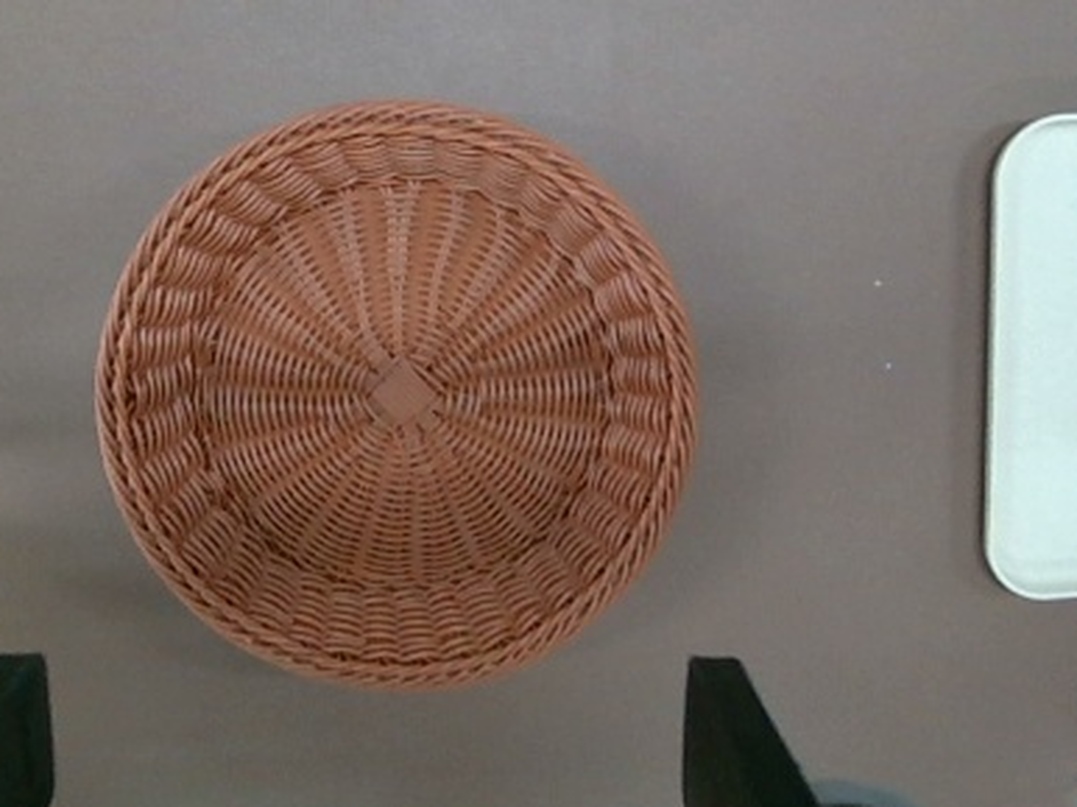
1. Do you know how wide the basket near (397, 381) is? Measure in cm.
About 28.8 centimeters
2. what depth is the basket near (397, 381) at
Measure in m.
About 0.572 meters
